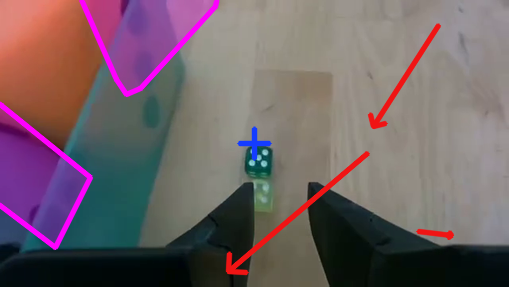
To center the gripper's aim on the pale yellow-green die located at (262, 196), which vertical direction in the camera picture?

Camera frame says down.

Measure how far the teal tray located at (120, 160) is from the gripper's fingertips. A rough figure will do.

I estimate 7 centimetres.

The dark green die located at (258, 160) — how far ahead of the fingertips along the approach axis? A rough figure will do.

Around 2 centimetres forward.

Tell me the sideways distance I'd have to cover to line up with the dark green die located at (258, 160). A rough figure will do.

About 1 centimetre to the left, I think.

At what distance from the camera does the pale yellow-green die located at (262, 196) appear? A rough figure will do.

Depth: 13 centimetres.

